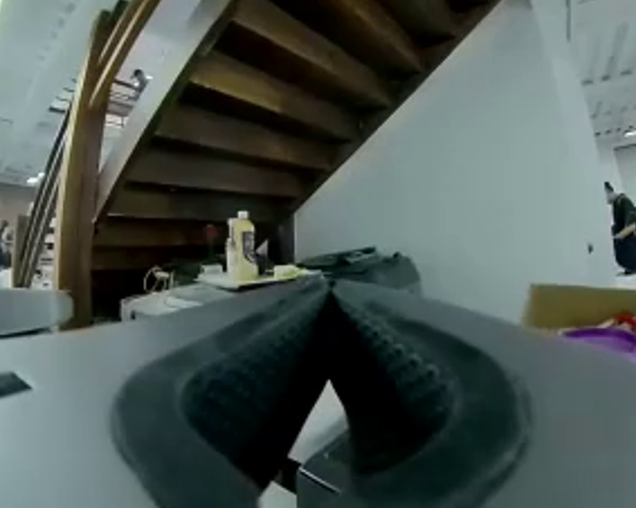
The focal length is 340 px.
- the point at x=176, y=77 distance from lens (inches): 40.4
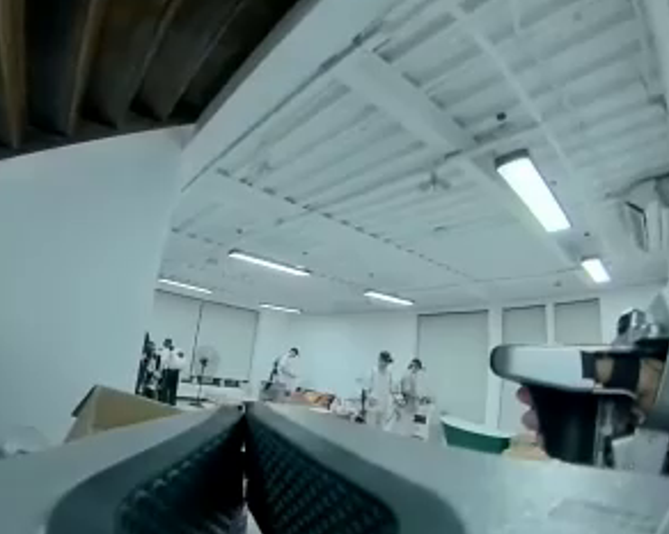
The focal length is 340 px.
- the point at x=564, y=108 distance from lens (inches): 74.3
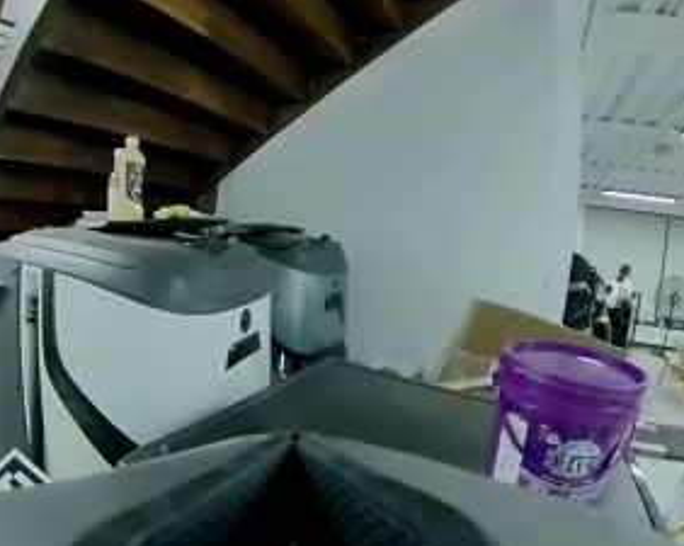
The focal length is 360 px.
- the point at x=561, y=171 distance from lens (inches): 60.9
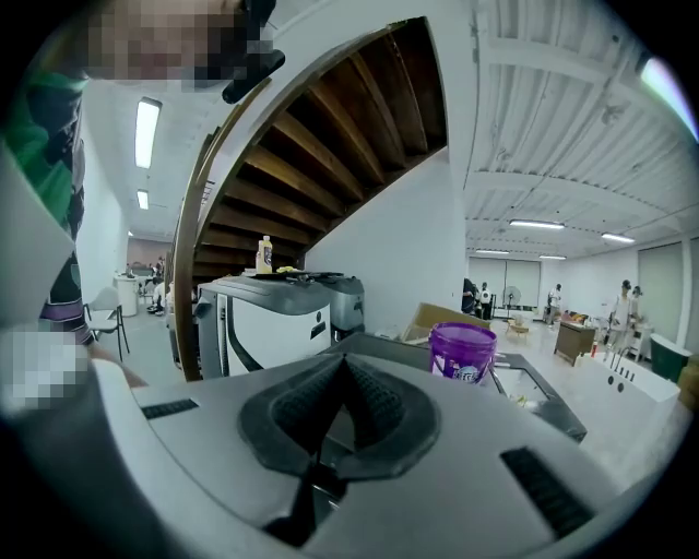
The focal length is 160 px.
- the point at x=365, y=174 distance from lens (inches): 56.9
